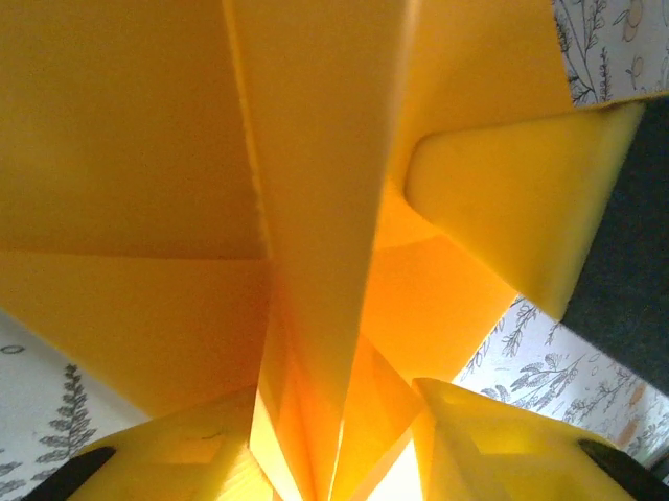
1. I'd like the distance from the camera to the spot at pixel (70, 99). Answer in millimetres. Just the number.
66
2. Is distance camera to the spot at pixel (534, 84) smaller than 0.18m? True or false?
true
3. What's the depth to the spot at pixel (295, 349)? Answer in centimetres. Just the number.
8.9
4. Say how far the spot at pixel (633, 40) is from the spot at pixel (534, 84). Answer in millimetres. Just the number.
100
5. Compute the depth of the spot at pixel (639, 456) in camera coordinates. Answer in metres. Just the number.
0.331
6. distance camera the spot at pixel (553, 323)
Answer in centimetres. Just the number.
18.0
